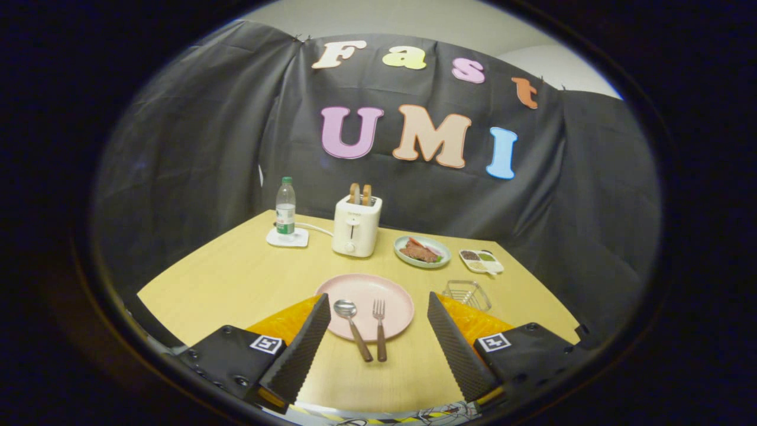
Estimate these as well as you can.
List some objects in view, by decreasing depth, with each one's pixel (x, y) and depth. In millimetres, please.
colorful letter: [332, 142], 828 mm
colorful letter: [500, 167], 815 mm
colorful letter: [418, 125], 784 mm
white divided tray: [479, 261], 626 mm
white square coaster: [301, 235], 603 mm
plate of meat: [422, 252], 584 mm
plastic bottle: [285, 200], 517 mm
white toaster: [356, 226], 512 mm
metal wire rack: [470, 293], 454 mm
pink plate: [362, 289], 409 mm
fork: [378, 305], 367 mm
spoon: [345, 309], 333 mm

